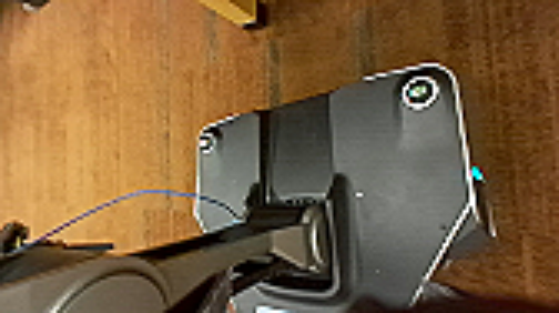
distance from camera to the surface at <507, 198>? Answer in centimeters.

67

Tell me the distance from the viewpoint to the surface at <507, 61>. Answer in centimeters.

67

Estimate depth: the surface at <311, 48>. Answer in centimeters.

95

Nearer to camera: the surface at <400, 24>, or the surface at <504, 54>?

surface at <504, 54>

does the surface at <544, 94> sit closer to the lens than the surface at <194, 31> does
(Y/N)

Y

